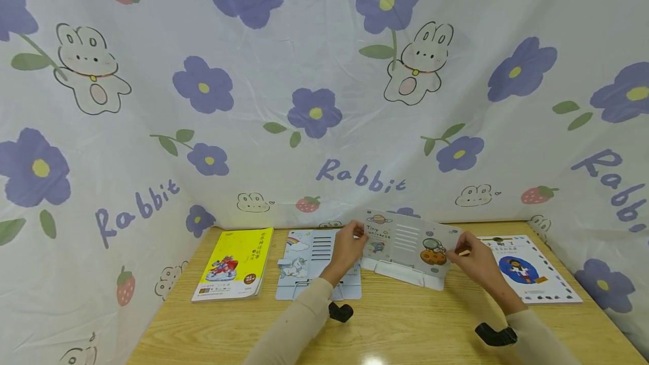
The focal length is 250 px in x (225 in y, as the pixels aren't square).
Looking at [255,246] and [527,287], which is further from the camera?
[255,246]

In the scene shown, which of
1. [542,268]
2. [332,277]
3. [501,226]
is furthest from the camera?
[501,226]

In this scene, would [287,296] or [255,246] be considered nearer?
[287,296]

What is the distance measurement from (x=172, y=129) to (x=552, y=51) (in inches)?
30.72

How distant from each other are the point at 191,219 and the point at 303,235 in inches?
13.25

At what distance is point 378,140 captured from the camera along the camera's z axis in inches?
22.56

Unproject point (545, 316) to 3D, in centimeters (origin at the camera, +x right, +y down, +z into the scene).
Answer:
(46.4, 31.2, 51.0)

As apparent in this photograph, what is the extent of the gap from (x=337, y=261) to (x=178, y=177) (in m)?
0.488

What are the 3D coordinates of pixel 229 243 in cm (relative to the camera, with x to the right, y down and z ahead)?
(-28.3, 20.2, 76.2)

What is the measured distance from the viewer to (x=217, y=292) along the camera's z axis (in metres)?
0.627

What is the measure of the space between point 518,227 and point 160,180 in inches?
38.96

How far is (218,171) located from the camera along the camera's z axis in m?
0.654

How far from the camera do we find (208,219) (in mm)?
797

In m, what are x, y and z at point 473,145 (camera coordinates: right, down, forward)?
(0.346, -0.094, 0.568)

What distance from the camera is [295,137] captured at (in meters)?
0.563

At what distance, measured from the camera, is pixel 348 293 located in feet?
1.964

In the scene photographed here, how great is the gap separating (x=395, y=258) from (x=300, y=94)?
48.8 cm

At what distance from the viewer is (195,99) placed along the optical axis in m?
0.529

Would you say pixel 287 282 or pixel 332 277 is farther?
pixel 287 282

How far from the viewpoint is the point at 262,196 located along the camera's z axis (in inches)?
27.54

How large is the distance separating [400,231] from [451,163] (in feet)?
0.731

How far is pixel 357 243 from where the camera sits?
570 millimetres

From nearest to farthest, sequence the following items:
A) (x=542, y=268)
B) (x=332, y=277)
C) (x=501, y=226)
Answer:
(x=332, y=277), (x=542, y=268), (x=501, y=226)
